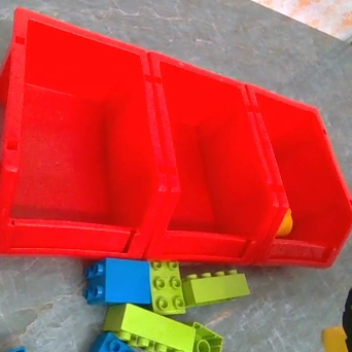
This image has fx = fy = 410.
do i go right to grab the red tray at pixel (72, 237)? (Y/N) N
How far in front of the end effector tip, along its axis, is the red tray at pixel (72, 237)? roughly 16.4 centimeters
